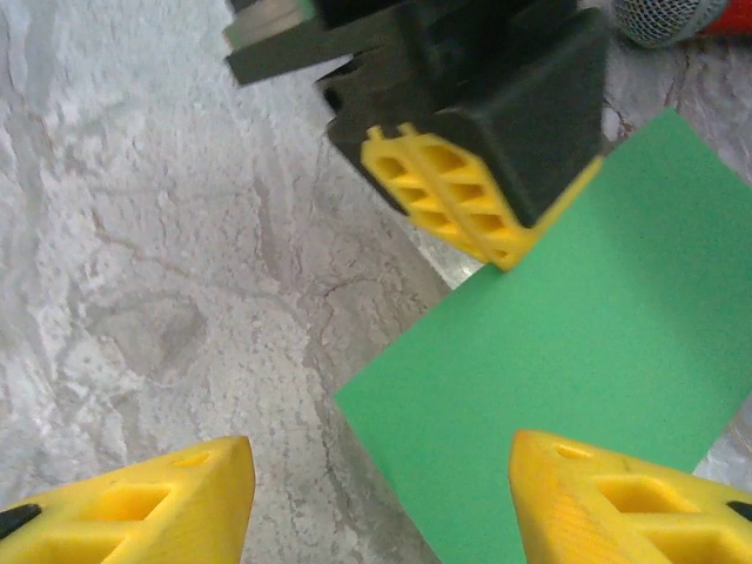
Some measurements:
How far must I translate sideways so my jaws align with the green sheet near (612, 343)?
right by 78 millimeters
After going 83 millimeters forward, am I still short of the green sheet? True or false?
false
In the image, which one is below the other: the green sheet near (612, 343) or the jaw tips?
the jaw tips
